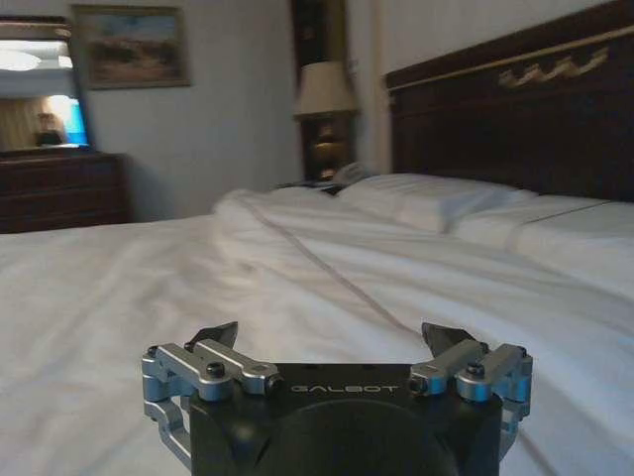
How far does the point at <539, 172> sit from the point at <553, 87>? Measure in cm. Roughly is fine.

Approx. 27 centimeters

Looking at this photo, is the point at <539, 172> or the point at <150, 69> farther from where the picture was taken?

The point at <150, 69>

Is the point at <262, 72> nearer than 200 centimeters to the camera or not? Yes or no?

No

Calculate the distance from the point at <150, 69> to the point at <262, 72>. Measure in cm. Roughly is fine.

Approx. 94 centimeters

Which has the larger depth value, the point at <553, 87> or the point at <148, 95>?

The point at <148, 95>

